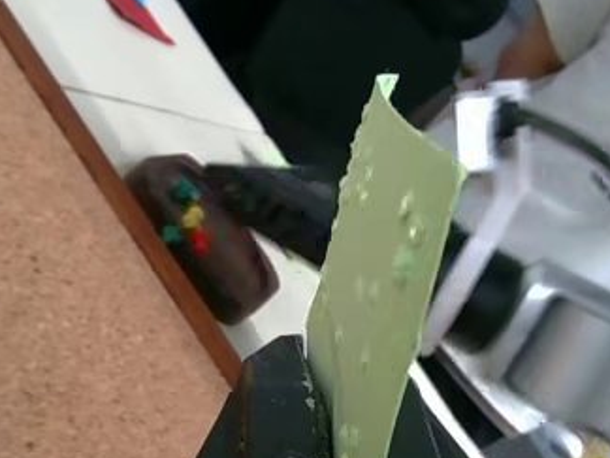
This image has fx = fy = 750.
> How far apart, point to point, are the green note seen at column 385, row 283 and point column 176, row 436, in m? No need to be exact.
That's roughly 0.17 m.
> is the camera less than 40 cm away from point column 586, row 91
No
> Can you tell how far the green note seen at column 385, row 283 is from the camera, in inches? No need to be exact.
The camera is 3 in from the green note seen at column 385, row 283.
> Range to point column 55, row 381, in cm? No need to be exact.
Estimated at 19 cm.
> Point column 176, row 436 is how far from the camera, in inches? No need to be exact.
Point column 176, row 436 sits about 9 in away.
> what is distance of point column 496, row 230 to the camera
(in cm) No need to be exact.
Somewhere near 32 cm.
